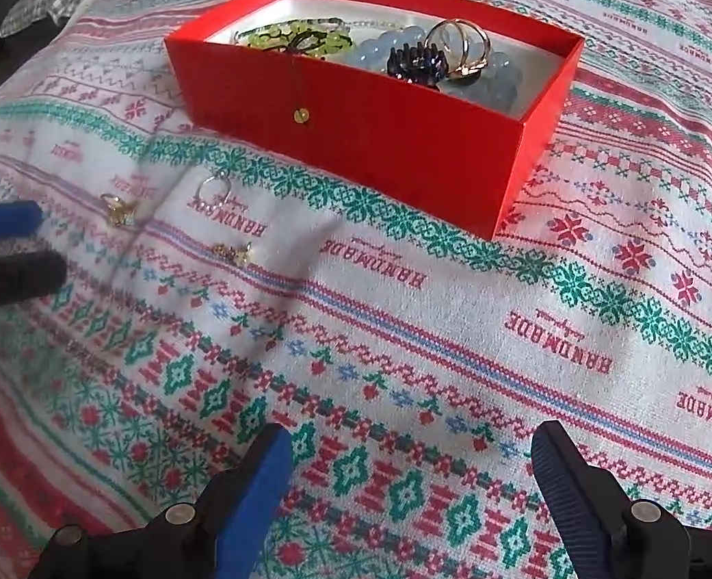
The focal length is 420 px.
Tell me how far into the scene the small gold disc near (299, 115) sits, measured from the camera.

Around 155 mm.

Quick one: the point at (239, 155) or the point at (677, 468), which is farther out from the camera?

The point at (239, 155).

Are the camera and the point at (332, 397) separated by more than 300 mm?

No.

